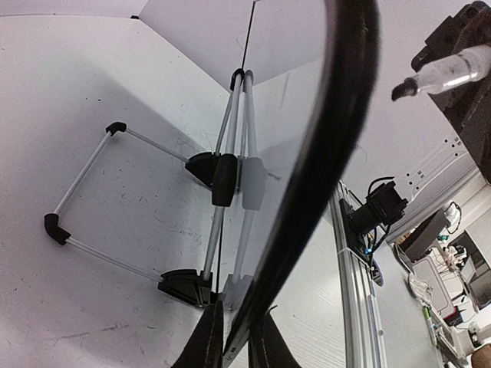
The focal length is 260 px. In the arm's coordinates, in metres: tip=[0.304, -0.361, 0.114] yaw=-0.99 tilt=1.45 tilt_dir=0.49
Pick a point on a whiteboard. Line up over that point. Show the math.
Whiteboard: at (349, 115)
Where the gripper would land: (139, 357)
Gap right in the picture ~ -0.042 m (as if seen from straight overhead; perspective puts the point's pixel right of the landing spot)
Gap up in the picture ~ -0.019 m (as if seen from straight overhead; perspective puts the point's pixel above the landing spot)
Picture right, in the arm's axes = (cos(yaw), sin(yaw)) = (cos(-0.99), sin(-0.99)) = (0.549, -0.836)
Picture up, in the arm's axes = (-sin(yaw), cos(yaw)) = (0.836, 0.549)
Move = gap right * picture right + gap up * picture up = -0.042 * (0.549, -0.836) + (-0.019) * (0.836, 0.549) = (-0.039, 0.025) m
Goal = tip + move = (0.304, -0.361) + (-0.039, 0.025) = (0.265, -0.336) m
Distance to move = sqrt((-0.039)**2 + 0.025**2) = 0.046 m
Lined up before moving (within 0.02 m)? 0.046 >= 0.02, so no
